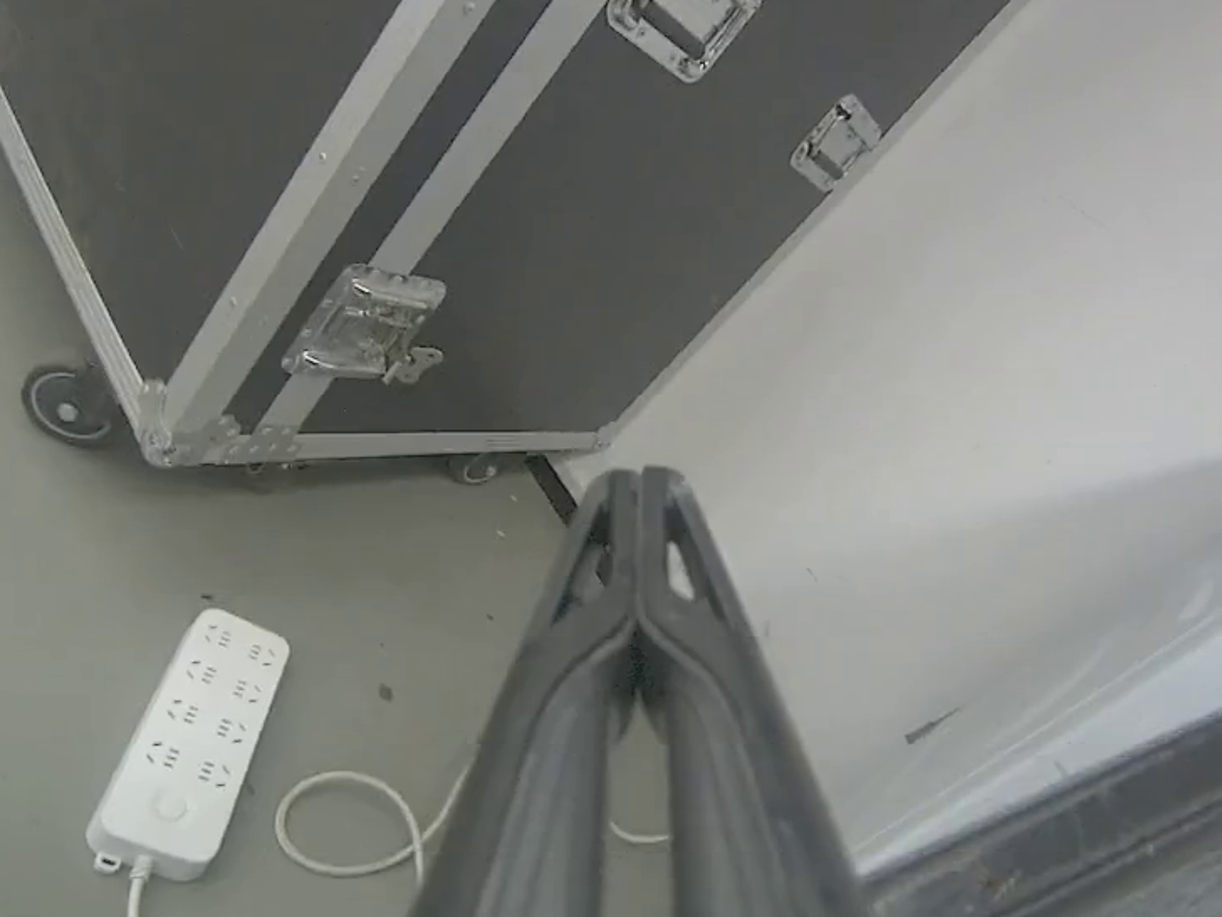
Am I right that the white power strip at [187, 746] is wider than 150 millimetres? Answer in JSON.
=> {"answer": false}
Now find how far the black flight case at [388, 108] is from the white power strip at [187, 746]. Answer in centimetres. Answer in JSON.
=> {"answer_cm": 57.0}
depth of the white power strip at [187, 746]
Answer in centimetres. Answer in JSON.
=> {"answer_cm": 70.2}
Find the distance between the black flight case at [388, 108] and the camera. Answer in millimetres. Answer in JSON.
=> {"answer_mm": 666}
